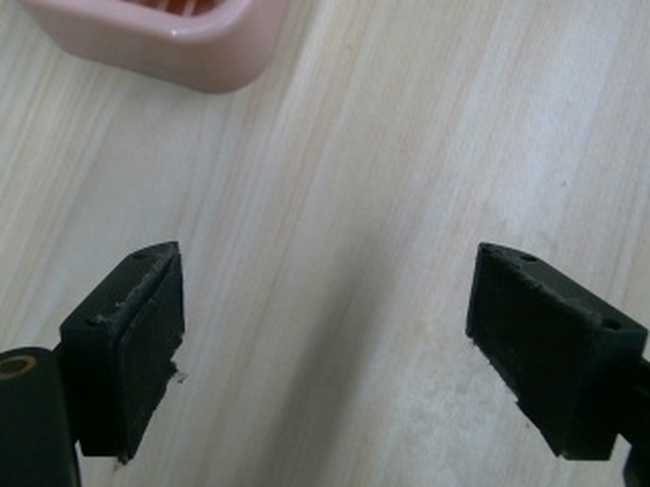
- Estimate depth: the dish at (183, 39). [cm] Answer in JSON.
- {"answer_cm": 12.0}
- Estimate depth: the point at (350, 400). [cm] Answer in JSON.
- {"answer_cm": 14.7}
- Estimate depth: the point at (234, 406). [cm] Answer in JSON.
- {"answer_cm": 14.5}
- Estimate depth: the point at (488, 331). [cm] Answer in JSON.
- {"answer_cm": 9.4}
- Estimate depth: the point at (464, 311). [cm] Answer in JSON.
- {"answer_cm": 15.0}
- Estimate depth: the point at (445, 23). [cm] Answer in JSON.
- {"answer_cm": 15.4}
- The point at (413, 467) closer than 11 cm to the lens? Answer in JSON.
- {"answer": false}
- From the camera, how far is the point at (618, 187)? [cm] Answer in JSON.
- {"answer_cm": 15.3}
